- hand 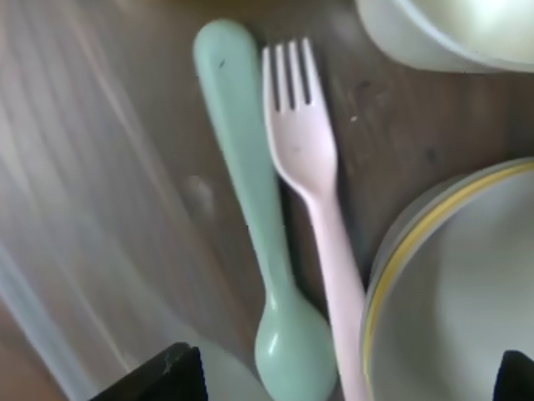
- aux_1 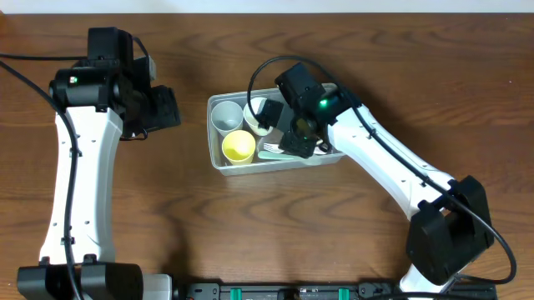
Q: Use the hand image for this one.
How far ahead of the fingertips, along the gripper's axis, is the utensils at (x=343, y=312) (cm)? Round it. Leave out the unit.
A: 9
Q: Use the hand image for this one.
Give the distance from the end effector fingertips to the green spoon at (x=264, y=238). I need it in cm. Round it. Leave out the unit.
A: 11
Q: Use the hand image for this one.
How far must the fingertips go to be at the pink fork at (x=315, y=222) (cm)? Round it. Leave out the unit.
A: 11
